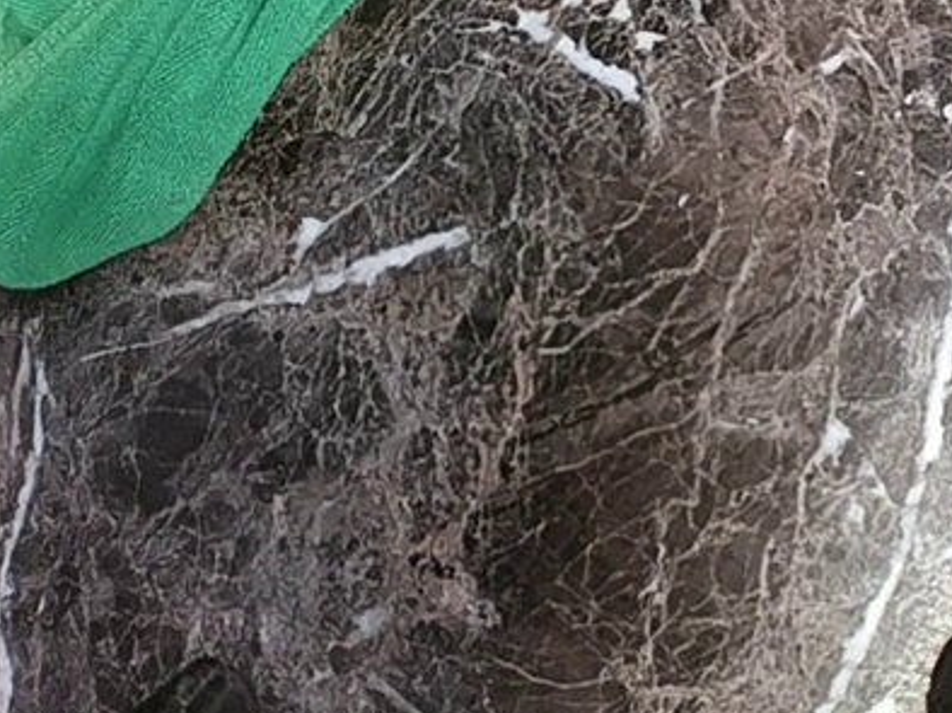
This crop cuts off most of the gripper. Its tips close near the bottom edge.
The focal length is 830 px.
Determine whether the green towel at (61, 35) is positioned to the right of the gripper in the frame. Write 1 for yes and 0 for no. 0
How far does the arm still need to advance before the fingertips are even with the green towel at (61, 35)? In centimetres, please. 11.1cm in the pointing direction.
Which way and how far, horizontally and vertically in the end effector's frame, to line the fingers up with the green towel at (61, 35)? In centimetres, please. Move the gripper 12.6cm left and 7.0cm up.
